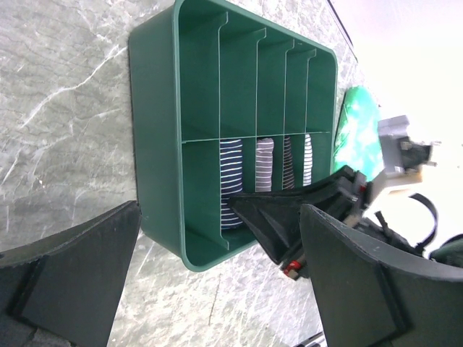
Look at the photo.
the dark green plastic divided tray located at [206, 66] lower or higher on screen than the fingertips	higher
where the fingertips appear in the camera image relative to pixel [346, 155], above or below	below
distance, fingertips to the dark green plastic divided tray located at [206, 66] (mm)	177
